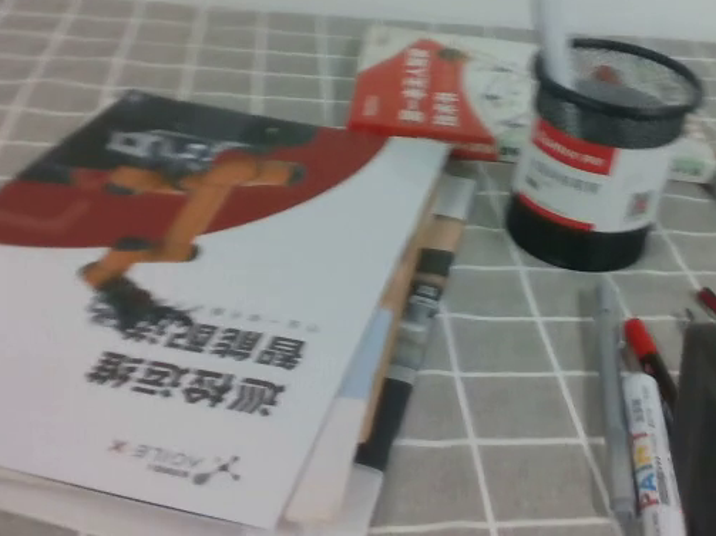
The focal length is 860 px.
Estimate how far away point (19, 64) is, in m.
0.61
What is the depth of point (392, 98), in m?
0.59
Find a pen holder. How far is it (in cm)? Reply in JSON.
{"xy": [591, 174], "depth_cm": 44.2}
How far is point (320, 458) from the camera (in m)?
0.31
